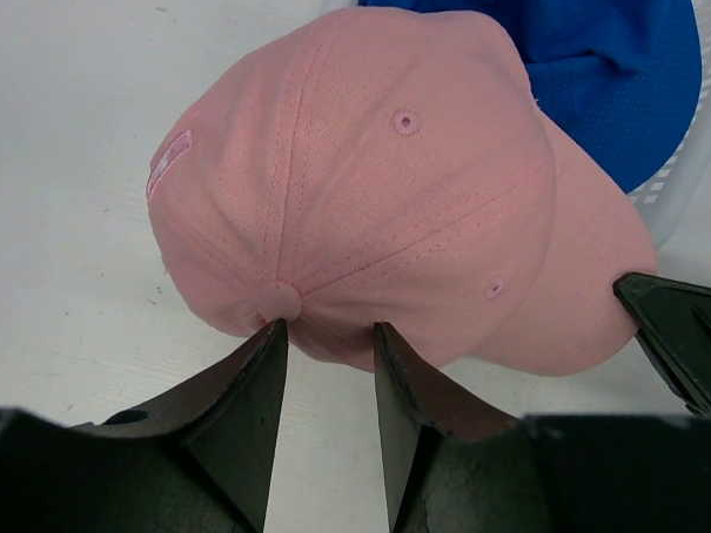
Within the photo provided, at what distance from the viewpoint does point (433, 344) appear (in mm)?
165

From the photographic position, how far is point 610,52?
0.803ft

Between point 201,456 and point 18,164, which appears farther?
point 18,164

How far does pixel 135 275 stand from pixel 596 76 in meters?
0.34

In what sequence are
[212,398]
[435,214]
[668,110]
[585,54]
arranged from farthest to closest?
[668,110] → [585,54] → [435,214] → [212,398]

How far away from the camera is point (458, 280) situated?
0.498 feet

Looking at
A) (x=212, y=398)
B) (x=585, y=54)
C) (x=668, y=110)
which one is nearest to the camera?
(x=212, y=398)

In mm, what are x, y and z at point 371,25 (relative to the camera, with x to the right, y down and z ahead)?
(5, -80, 154)

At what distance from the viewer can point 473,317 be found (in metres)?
0.16

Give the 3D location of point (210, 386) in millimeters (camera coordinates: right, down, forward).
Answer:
(-28, 23, 89)

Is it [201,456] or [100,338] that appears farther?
[100,338]

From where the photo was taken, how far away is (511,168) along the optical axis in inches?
6.09

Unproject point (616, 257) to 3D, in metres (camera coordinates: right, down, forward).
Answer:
(0.133, -0.004, 0.237)

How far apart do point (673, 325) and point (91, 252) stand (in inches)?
14.97

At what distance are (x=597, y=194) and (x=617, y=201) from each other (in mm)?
15

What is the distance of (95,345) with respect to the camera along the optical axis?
0.35 m

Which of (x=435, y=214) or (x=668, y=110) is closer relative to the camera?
(x=435, y=214)

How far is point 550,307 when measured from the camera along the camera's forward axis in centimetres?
23.6

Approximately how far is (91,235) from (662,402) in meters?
0.51

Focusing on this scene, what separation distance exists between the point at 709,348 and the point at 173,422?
258 millimetres

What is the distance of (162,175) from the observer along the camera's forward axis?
0.514 ft

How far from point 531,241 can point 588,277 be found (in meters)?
0.09

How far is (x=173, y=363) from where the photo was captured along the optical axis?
1.167 feet
